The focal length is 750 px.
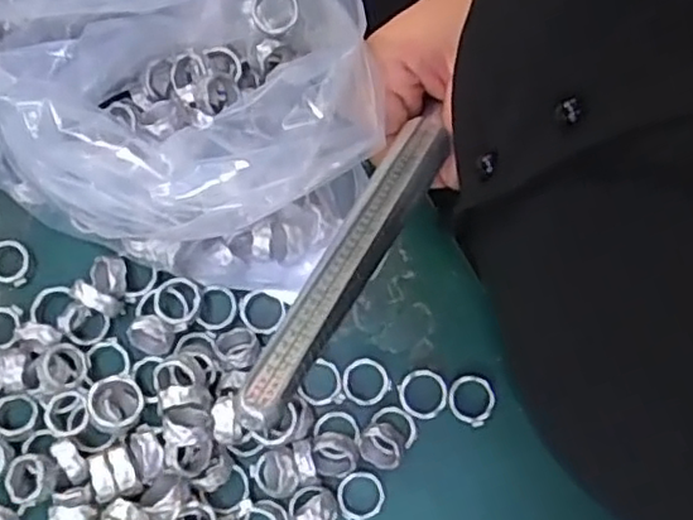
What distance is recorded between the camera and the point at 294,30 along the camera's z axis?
0.34 m

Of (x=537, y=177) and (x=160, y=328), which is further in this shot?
(x=160, y=328)

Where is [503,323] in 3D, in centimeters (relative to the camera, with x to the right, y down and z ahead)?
(7.3, 3.0, 35.2)

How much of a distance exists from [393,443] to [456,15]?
19.1cm

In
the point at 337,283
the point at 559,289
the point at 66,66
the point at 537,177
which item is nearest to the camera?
the point at 337,283

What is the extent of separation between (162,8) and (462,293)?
0.18 m

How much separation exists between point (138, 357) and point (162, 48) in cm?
14.0

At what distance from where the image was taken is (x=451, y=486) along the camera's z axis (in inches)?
13.12

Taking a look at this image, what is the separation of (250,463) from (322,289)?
14.6cm

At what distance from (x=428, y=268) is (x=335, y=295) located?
14.4 centimetres

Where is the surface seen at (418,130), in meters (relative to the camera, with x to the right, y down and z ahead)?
(0.030, -0.054, 0.313)

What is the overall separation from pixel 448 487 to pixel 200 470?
4.30 inches

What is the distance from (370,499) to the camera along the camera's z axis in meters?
0.33

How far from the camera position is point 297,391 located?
0.34 m

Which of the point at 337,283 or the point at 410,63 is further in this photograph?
the point at 410,63

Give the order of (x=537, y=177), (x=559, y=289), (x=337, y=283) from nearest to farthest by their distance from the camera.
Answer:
(x=337, y=283), (x=537, y=177), (x=559, y=289)

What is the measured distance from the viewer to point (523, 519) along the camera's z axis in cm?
32.5

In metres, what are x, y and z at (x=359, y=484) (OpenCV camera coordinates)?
(0.006, 0.100, 0.334)

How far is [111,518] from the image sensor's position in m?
0.31

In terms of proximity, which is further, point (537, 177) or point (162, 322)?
point (162, 322)

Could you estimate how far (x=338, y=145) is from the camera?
11.71 inches

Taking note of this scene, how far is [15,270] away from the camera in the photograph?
0.35 meters

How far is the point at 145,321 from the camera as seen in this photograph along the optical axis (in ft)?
1.09
